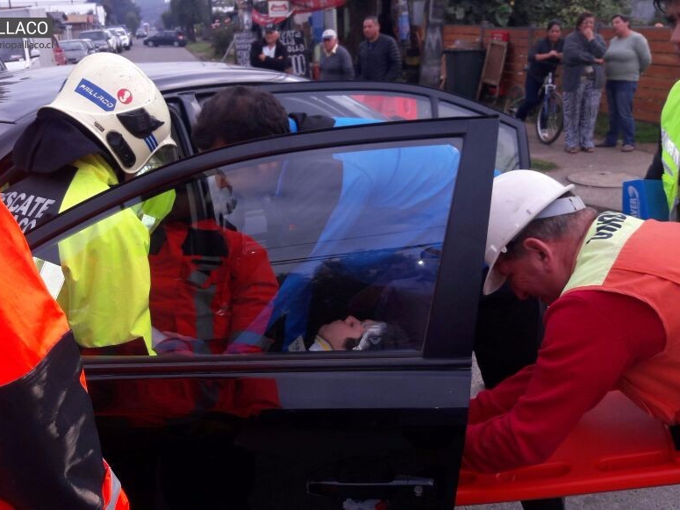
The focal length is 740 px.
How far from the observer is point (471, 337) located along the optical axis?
1644mm

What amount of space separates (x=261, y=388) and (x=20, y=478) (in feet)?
2.27

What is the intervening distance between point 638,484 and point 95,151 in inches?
62.9

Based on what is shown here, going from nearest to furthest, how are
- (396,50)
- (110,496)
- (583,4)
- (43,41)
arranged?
1. (110,496)
2. (43,41)
3. (396,50)
4. (583,4)

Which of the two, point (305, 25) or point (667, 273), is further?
point (305, 25)

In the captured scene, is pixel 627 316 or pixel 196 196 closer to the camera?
pixel 627 316

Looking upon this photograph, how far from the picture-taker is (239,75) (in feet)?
12.0

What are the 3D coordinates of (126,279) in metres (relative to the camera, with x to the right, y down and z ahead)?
(-0.53, 0.06, 1.82)

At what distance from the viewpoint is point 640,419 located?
1942 mm

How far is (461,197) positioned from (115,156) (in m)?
0.98

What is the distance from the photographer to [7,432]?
1.01m

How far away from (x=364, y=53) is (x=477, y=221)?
9.21 m

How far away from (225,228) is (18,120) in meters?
1.29

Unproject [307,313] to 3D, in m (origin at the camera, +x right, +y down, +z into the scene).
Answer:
(-0.09, 0.15, 1.95)

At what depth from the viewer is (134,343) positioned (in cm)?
185

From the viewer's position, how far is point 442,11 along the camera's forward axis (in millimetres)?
12707

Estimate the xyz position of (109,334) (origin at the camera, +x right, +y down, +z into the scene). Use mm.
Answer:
(-575, 197, 1833)

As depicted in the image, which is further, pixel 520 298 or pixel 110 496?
pixel 520 298

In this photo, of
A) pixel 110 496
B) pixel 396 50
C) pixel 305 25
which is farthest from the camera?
pixel 305 25

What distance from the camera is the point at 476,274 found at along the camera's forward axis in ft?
5.40

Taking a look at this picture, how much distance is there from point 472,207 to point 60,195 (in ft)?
3.61

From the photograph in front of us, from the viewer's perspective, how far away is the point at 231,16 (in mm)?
41147

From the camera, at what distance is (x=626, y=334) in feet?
5.09
